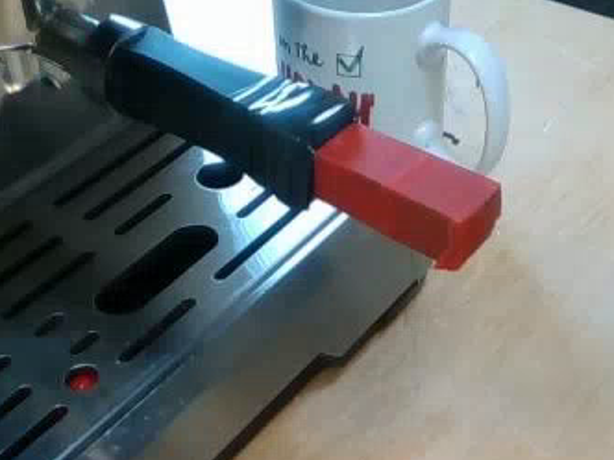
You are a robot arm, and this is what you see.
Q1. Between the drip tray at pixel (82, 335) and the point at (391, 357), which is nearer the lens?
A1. The drip tray at pixel (82, 335)

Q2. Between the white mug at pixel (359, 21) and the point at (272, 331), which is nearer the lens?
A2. The point at (272, 331)

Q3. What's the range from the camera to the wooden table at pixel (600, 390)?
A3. 0.436 metres

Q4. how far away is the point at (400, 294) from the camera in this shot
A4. 0.458 metres

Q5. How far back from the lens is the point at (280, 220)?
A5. 0.436 metres

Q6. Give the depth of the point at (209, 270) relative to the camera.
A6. 0.412 metres

